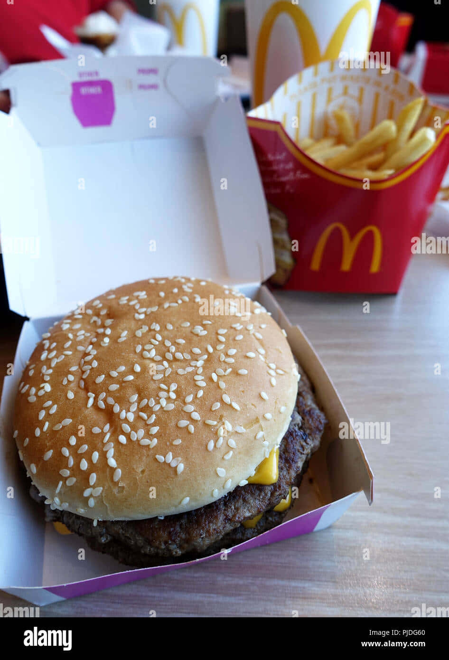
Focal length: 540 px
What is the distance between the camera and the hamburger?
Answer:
The hamburger appears at a camera distance of 0.184 m.
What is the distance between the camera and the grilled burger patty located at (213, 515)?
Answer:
The grilled burger patty located at (213, 515) appears at a camera distance of 0.183 m.
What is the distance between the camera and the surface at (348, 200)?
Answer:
The surface at (348, 200) appears at a camera distance of 0.269 m.
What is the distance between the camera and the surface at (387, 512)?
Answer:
The surface at (387, 512) appears at a camera distance of 0.211 m.
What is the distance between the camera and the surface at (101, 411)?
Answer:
The surface at (101, 411) appears at a camera distance of 0.190 m.
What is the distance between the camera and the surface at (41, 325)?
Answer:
The surface at (41, 325) appears at a camera distance of 0.250 m.
